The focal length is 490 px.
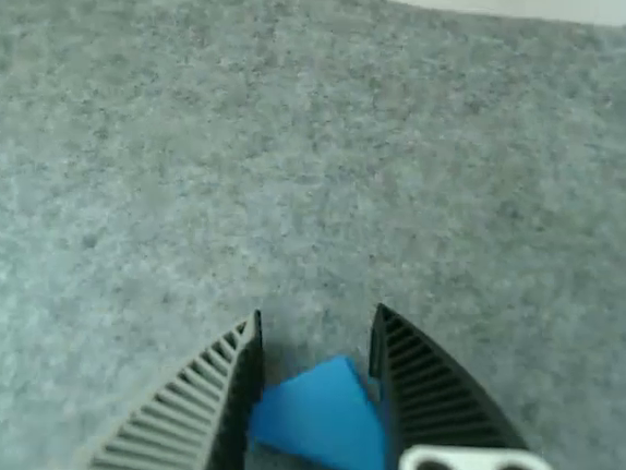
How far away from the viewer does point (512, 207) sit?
15.6 cm

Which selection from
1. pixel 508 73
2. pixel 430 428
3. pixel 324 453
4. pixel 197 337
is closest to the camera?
pixel 430 428

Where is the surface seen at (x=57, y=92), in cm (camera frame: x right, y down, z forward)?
(-9.0, -5.0, 17.4)

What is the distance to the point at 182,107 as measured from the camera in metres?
0.172

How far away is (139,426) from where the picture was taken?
8.4cm

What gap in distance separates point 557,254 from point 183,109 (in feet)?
0.423

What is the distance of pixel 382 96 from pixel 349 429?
0.112 metres

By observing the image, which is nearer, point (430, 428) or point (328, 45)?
point (430, 428)

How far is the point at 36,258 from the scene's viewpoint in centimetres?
14.8

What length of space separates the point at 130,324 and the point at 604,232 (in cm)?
14.3

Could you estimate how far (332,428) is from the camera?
11.2 centimetres

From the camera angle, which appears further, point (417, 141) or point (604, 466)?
point (417, 141)

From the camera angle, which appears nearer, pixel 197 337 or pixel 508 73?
pixel 197 337

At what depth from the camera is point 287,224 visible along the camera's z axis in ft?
0.503

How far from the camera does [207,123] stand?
0.169m

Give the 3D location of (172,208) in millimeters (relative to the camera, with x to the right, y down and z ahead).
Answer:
(-44, -8, 155)

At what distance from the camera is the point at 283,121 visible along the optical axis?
0.169m

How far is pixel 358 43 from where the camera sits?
18.4 centimetres

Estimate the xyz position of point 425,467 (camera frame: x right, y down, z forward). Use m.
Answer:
(0.017, 0.035, 0.074)

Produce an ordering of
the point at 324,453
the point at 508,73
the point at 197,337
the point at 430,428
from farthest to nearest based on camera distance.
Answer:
the point at 508,73 → the point at 197,337 → the point at 324,453 → the point at 430,428

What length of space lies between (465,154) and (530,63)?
4.7cm

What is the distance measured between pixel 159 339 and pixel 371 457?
0.066 metres

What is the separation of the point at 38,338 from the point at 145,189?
5.3cm
